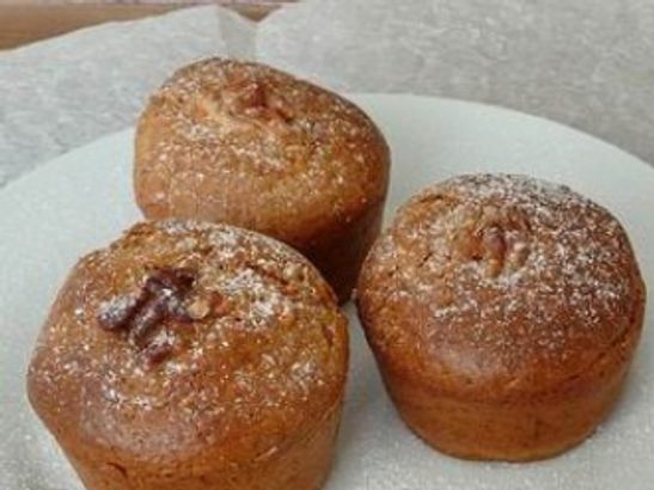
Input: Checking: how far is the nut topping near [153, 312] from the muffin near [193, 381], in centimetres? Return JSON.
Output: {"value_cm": 1.8}
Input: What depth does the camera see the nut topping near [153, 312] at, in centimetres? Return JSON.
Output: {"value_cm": 41.7}
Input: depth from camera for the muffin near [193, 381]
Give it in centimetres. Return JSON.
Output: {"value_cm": 41.4}
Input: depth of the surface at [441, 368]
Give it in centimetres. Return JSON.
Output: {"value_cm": 43.7}
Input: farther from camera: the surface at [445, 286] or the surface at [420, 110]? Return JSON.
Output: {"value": "surface at [420, 110]"}
